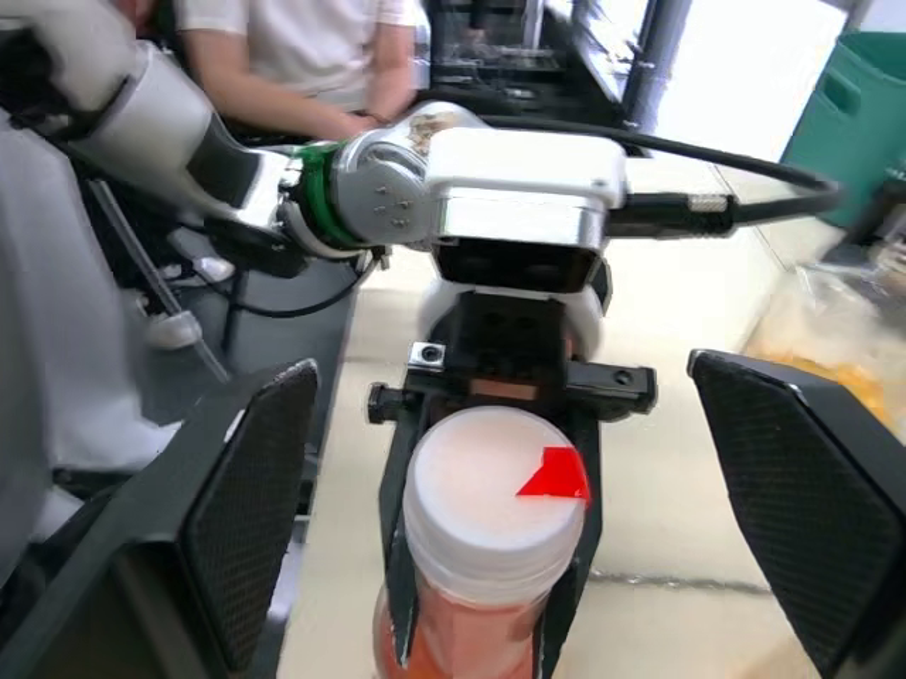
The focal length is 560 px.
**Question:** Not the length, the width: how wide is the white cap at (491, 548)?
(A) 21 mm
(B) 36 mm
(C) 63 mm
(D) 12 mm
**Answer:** (B)

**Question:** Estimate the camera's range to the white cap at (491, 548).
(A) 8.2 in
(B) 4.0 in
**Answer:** (B)

